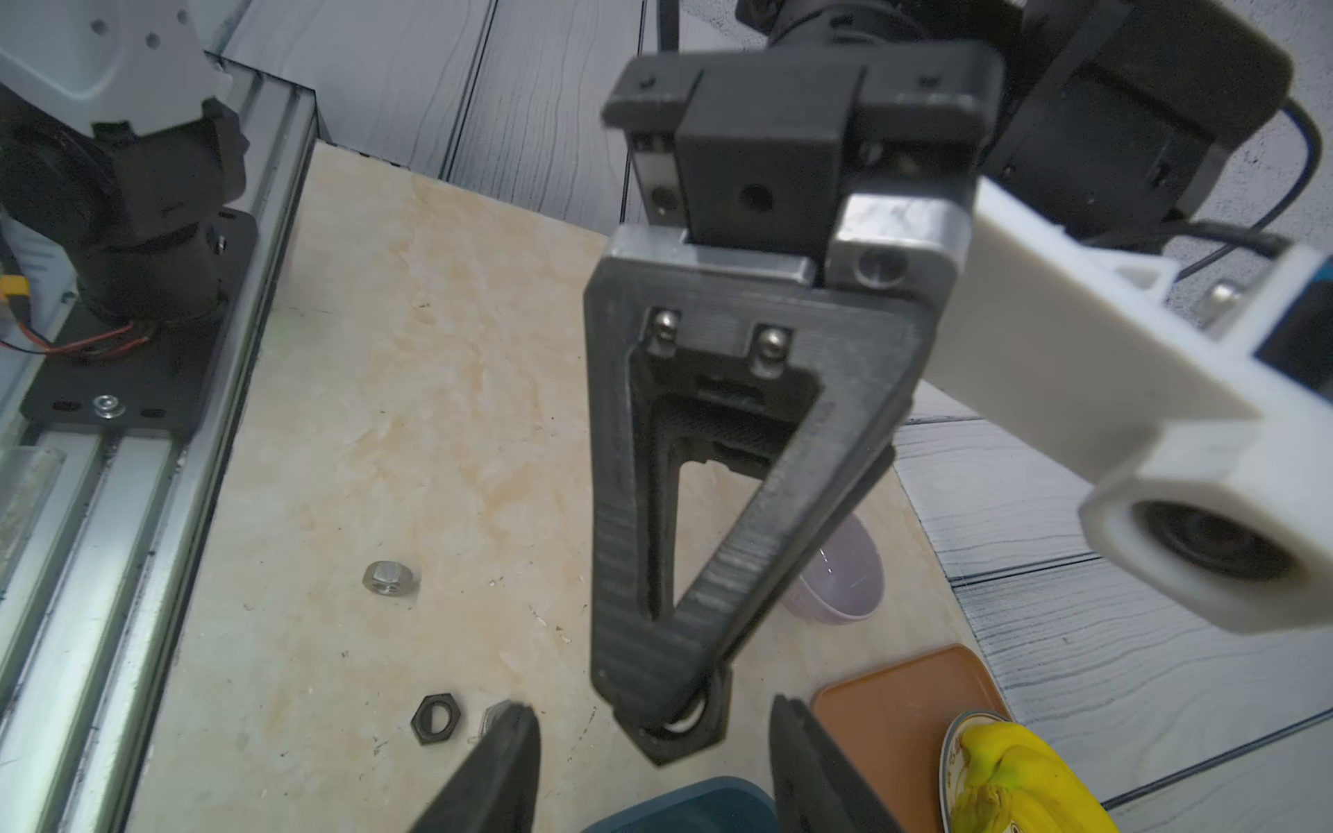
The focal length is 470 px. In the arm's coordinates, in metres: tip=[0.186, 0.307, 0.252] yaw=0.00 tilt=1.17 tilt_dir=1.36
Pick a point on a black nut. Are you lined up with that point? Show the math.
Black nut: at (437, 701)
Where the gripper would land if it went straight down: (661, 710)
Gap right in the image ≈ -0.030 m
Gap up in the image ≈ 0.037 m
Image right, in the arm's axes = (cos(yaw), sin(yaw)) = (cos(0.00), sin(0.00)) = (1.000, 0.000)
Image up, in the arm's axes = (-sin(yaw), cos(yaw)) = (0.000, 1.000)
Move = gap right × image right + gap up × image up = -0.030 × (1.000, 0.000) + 0.037 × (0.000, 1.000) = (-0.030, 0.037) m
Goal = tip + move = (0.186, 0.307) + (-0.030, 0.037) = (0.156, 0.344) m
Distance to move = √((-0.030)² + 0.037²) = 0.048 m
Lined up (within 0.02 m)? 0.048 ≥ 0.02, so no
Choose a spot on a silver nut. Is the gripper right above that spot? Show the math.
Silver nut: at (386, 579)
Where the gripper would land if it went straight down: (661, 710)
Gap right in the image ≈ -0.077 m
Gap up in the image ≈ 0.094 m
Image right, in the arm's axes = (cos(yaw), sin(yaw)) = (cos(0.00), sin(0.00)) = (1.000, 0.000)
Image up, in the arm's axes = (-sin(yaw), cos(yaw)) = (0.000, 1.000)
Move = gap right × image right + gap up × image up = -0.077 × (1.000, 0.000) + 0.094 × (0.000, 1.000) = (-0.077, 0.094) m
Goal = tip + move = (0.186, 0.307) + (-0.077, 0.094) = (0.109, 0.401) m
Distance to move = √((-0.077)² + 0.094²) = 0.122 m
Lined up (within 0.02 m)? 0.122 ≥ 0.02, so no
